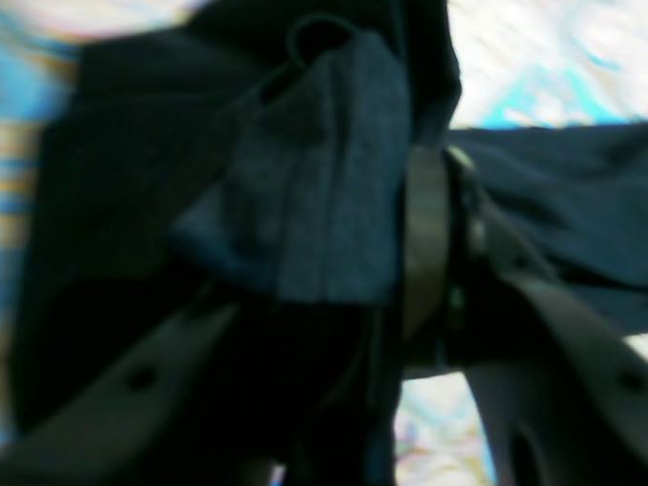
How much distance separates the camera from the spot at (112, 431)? 6.3 cm
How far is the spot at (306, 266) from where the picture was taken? 9.0 cm
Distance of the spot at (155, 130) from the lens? 19.1 cm
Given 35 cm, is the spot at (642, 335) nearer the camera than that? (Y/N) Y
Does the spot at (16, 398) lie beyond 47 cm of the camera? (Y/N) N
